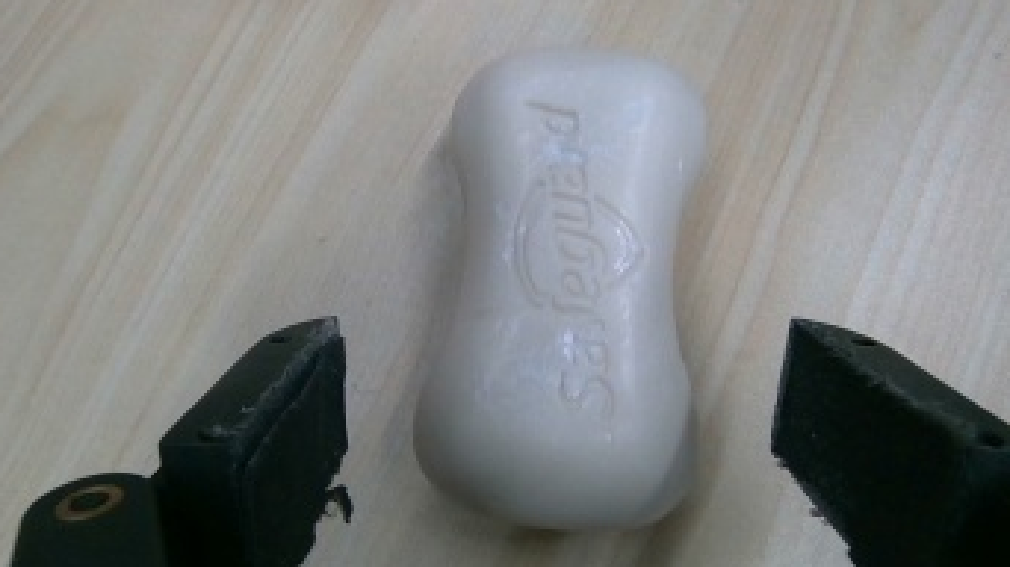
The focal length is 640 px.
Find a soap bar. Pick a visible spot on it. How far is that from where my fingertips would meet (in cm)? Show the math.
Where the fingertips would meet: pixel (559, 361), depth ~ 11.4 cm
Soap bar: pixel (553, 426), depth ~ 10.5 cm
Forward = object depth - fingertip depth = 10.5 - 11.4 = -0.9 cm
Right of the fingertips ~ -0.2 cm
Down from the fingertips ~ 1.0 cm
Total distance = sqrt(forward**2 + right**2 + down**2) = sqrt((-0.9)**2 + (-0.2)**2 + 1.0**2) = 1.4 cm
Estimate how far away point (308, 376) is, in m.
0.08
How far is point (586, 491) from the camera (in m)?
0.11
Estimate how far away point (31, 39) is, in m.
0.17
